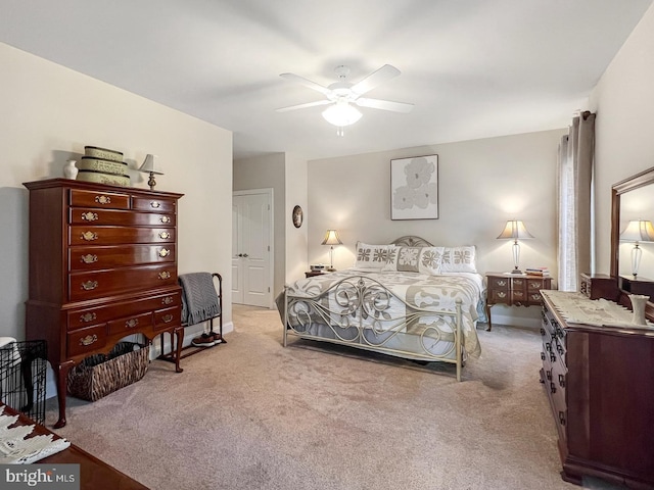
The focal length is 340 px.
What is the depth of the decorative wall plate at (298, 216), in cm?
595.3
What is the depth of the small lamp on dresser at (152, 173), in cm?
321.9
